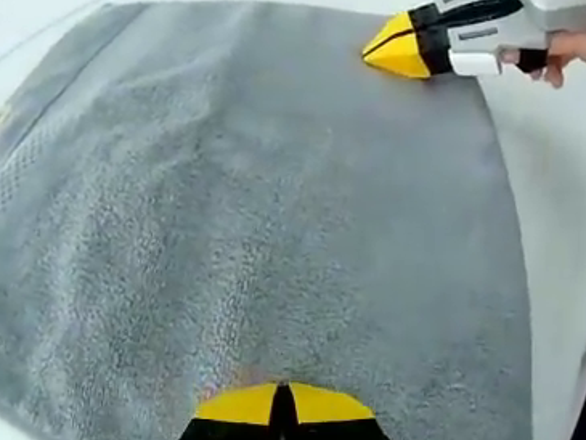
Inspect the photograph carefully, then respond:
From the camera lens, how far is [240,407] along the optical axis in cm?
8.8

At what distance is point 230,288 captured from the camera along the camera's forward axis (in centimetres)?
13.3

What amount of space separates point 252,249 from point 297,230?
21 mm

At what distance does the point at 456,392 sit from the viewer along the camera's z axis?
0.116 m

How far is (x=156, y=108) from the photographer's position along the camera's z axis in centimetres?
18.2

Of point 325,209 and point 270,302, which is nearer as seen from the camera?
point 270,302

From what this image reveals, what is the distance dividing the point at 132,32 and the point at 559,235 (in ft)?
1.171

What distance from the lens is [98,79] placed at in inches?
7.84

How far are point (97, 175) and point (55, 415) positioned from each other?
0.386 ft

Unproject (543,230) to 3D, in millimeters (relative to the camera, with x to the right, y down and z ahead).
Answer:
(155, 5, 168)

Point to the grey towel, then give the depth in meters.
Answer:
(231, 187), 0.157 meters

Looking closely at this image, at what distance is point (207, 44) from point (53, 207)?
15.8 centimetres

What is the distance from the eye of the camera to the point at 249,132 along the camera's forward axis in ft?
0.575

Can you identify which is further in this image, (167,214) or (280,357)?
(167,214)

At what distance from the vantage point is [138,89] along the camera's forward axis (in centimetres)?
19.2

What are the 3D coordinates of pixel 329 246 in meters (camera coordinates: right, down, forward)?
(0.016, 0.011, 0.145)

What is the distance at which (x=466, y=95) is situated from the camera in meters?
0.217

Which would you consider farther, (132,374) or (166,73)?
(166,73)
